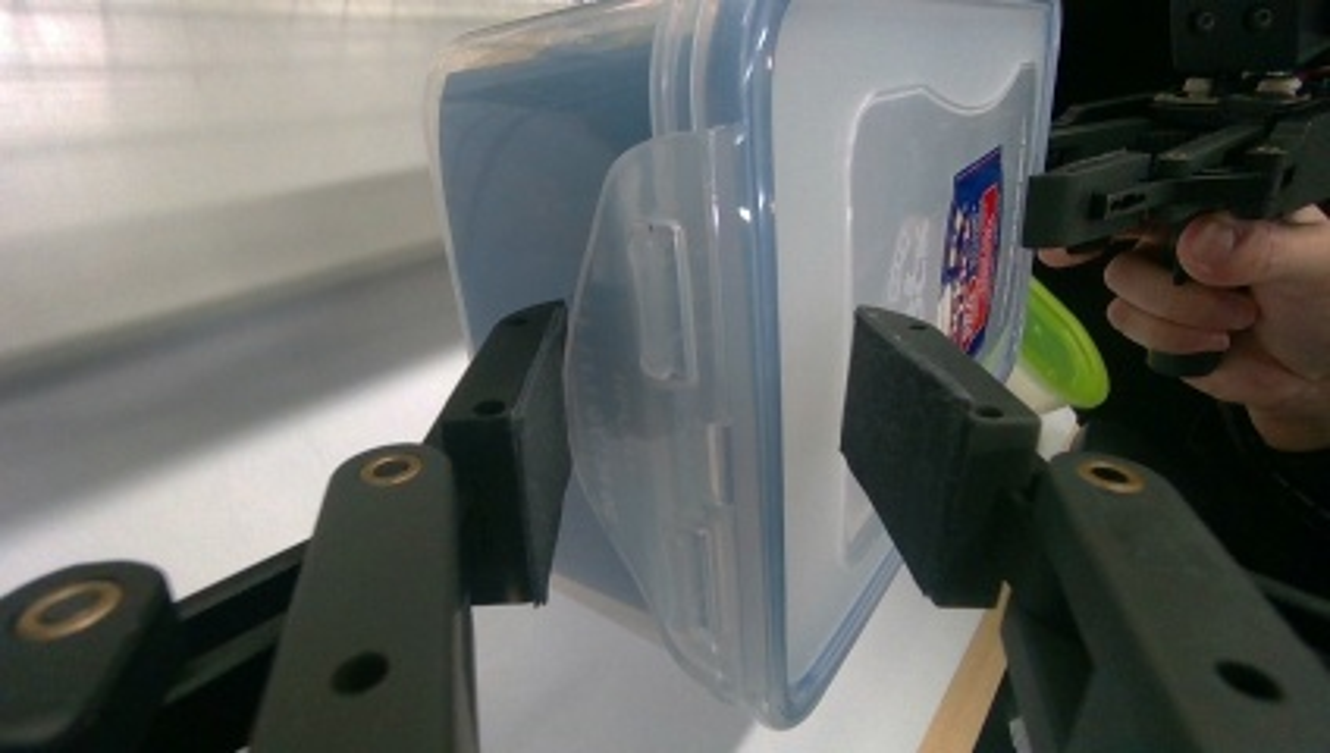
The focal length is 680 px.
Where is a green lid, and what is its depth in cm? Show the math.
Position in the image: (1058, 352)
Edges: (1032, 376), (1080, 327)
Size in the image = √((1080 - 1032)² + (376 - 327)²) = 69 px
Physical size ≈ 3.7 cm
Distance = focal length · physical size / size in the image = 680 · 3.7 / 69 = 36.5 cm
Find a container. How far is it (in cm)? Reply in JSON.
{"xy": [735, 167], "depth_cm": 9.4}
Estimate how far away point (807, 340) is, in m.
0.136
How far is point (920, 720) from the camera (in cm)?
27.2
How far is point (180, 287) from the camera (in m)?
0.201
